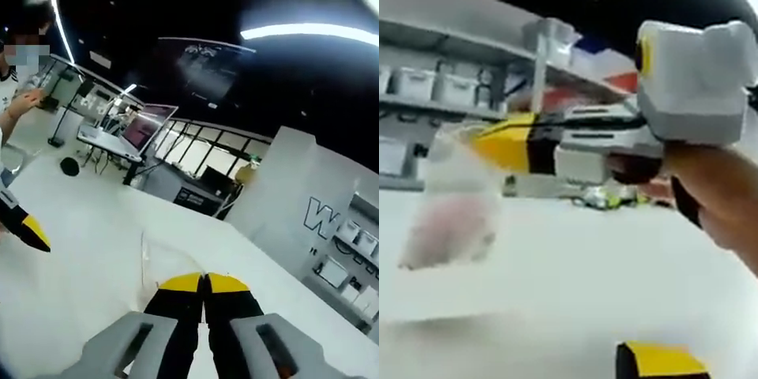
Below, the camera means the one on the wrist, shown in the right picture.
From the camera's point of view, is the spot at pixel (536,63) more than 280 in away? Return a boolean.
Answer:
False
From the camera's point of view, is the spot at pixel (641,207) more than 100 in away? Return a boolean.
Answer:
False
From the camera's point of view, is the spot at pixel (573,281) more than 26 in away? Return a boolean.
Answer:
False
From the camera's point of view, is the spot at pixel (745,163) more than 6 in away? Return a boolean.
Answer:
True
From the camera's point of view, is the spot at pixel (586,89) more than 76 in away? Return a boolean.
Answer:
True
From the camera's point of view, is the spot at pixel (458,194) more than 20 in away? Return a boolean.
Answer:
False
